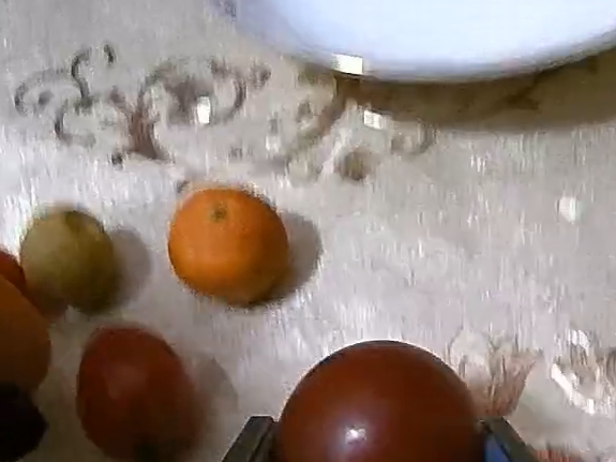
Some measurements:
If a sensor reports each object's distance from the lens in meters, which reading would be lower, the orange fruit at (x=229, y=251) or the brownish-tan round fruit at (x=378, y=445)?
The brownish-tan round fruit
If a vertical line swept across the image from left to right, which would it hit last: the orange fruit at (x=229, y=251) or the brownish-tan round fruit at (x=378, y=445)?
The brownish-tan round fruit
In a horizontally flipped copy of this photo, which side of the orange fruit at (x=229, y=251) would the brownish-tan round fruit at (x=378, y=445) be on: right or left?
Left
